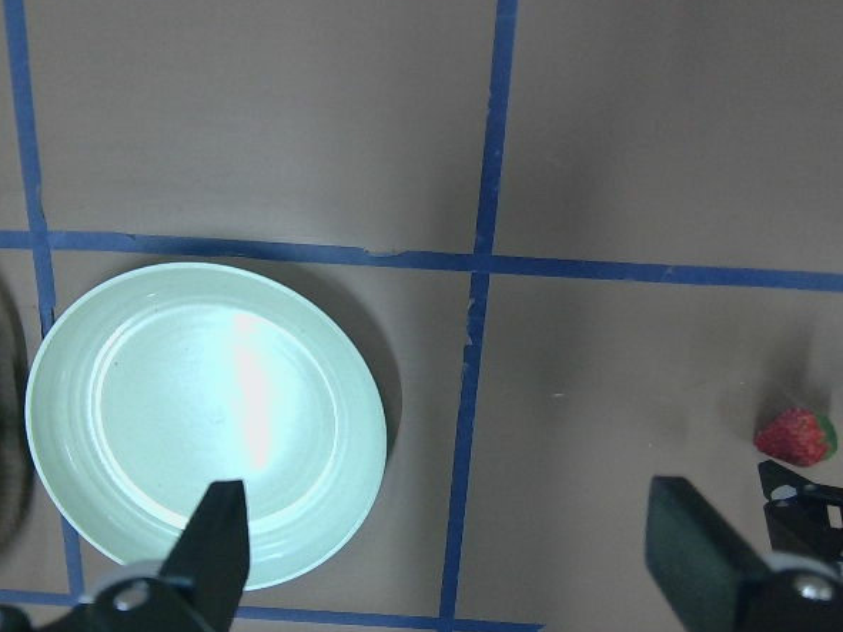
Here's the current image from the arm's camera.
lateral move to align with the red strawberry (cm; positive means right): 20
the plate seen at [188, 375] lateral side vs the fingertips: left
the plate seen at [188, 375] forward offset from the gripper tips along the tool axis (cm): 21
forward TCP travel left to the red strawberry (cm): 20
